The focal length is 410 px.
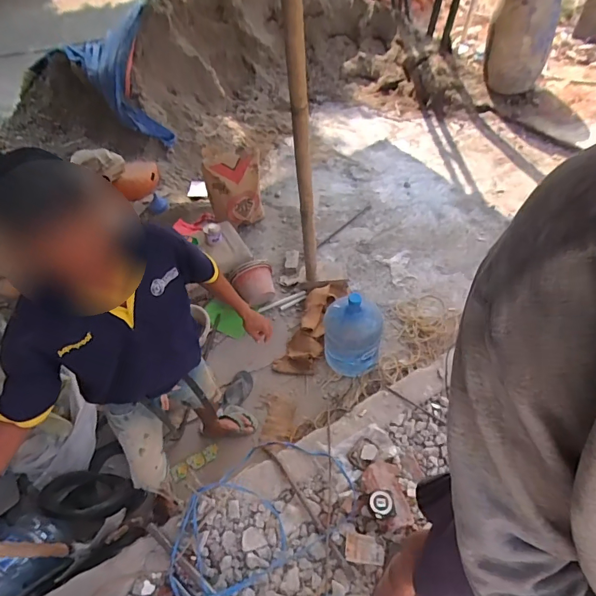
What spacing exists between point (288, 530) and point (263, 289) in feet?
3.919

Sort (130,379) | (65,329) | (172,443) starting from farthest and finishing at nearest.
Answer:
1. (172,443)
2. (130,379)
3. (65,329)

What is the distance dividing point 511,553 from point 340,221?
2362 mm

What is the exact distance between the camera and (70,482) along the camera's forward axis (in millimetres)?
1655

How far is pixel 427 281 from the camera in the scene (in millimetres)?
2193

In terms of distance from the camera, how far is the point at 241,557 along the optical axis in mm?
1168

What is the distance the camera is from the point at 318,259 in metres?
2.324

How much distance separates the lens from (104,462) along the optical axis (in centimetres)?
173.5

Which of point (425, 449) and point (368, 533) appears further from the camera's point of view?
point (425, 449)

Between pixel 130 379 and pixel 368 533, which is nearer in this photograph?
pixel 130 379

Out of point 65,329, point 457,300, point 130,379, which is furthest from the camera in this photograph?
point 457,300

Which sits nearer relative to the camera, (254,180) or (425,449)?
(425,449)

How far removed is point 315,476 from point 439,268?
137.6 cm

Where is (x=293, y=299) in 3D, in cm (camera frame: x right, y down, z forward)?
(-2.6, 0.7, 219.3)

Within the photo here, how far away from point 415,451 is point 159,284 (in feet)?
3.013

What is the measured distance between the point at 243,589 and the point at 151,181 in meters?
2.259

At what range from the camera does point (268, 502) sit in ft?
4.088

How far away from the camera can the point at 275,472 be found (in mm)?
1299

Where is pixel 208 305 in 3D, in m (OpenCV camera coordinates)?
(-0.455, 0.038, 2.110)

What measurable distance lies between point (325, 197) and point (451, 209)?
0.780 m

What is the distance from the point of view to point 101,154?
2437 mm

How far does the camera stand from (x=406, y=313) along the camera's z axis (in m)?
2.072

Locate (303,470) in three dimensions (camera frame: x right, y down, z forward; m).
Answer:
(0.017, 0.542, 1.303)
